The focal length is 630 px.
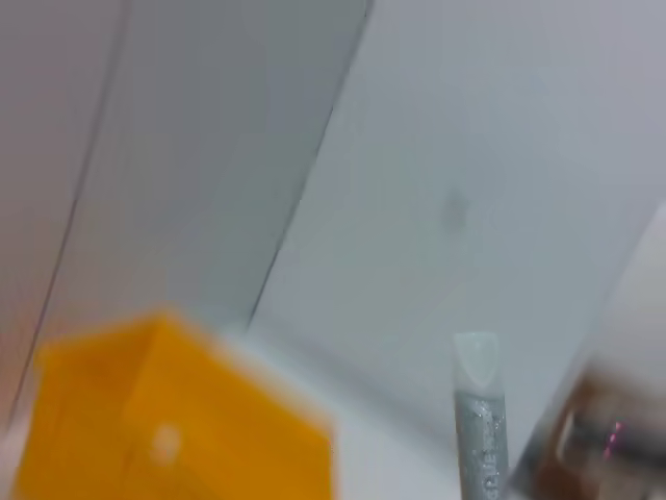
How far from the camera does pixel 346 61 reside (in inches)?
31.95

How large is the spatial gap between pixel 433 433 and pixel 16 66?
2.133ft

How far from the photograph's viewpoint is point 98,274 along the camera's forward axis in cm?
54.4

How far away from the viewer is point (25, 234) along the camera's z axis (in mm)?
454

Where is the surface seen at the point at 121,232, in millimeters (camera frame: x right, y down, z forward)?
(-176, -17, 547)

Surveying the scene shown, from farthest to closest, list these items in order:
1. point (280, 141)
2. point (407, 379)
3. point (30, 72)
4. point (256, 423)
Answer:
point (407, 379), point (280, 141), point (256, 423), point (30, 72)

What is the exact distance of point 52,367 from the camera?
45.0cm

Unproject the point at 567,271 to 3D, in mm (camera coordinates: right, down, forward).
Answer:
(290, 22, 767)

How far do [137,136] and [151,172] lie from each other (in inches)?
1.62

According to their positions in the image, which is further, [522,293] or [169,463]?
[522,293]

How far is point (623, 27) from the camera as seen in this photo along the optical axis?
2.363 feet

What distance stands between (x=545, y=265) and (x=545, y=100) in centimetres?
19.6

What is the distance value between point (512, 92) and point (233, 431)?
1.690 feet

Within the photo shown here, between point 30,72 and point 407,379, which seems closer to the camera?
point 30,72

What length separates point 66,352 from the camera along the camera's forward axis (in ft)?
1.554

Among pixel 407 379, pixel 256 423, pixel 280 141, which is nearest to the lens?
pixel 256 423

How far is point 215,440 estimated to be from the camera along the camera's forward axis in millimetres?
532

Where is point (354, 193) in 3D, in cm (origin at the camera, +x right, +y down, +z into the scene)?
(3.8, -8.0, 84.4)

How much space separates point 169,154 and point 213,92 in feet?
0.238

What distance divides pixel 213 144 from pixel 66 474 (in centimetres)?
32.0

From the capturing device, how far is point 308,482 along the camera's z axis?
1.666 ft

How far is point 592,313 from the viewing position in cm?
76.1
